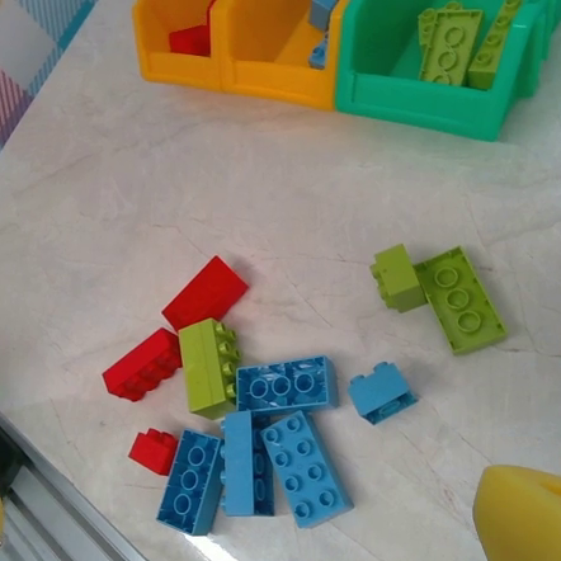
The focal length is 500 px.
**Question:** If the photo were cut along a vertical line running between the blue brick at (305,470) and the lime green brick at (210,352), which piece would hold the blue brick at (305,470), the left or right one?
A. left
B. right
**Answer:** B. right

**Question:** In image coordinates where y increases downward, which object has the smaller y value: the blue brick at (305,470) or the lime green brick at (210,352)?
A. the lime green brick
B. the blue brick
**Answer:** A. the lime green brick

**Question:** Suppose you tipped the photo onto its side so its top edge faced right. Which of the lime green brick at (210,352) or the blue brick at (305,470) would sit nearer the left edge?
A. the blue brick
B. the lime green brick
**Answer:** A. the blue brick

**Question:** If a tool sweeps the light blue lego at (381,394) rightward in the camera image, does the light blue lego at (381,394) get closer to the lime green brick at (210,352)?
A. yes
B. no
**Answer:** B. no

